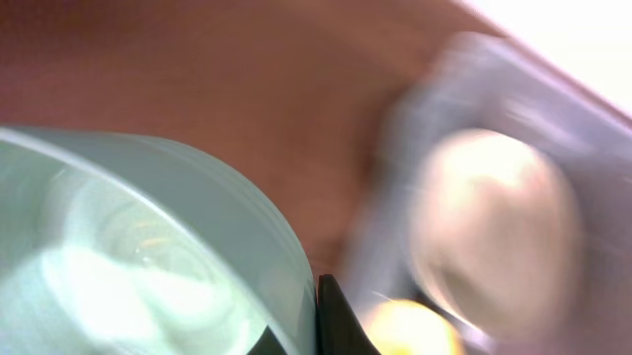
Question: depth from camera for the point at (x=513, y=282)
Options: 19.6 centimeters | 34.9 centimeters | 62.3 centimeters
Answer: 34.9 centimeters

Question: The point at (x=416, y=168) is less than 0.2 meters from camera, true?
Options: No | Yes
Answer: No

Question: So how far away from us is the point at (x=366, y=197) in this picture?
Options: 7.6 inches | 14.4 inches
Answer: 14.4 inches

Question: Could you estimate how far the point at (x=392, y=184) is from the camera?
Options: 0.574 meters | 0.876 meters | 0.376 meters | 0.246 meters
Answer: 0.376 meters

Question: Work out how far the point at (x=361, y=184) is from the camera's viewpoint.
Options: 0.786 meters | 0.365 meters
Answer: 0.365 meters

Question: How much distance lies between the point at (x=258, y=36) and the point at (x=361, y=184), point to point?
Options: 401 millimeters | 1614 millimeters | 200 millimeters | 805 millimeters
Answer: 200 millimeters

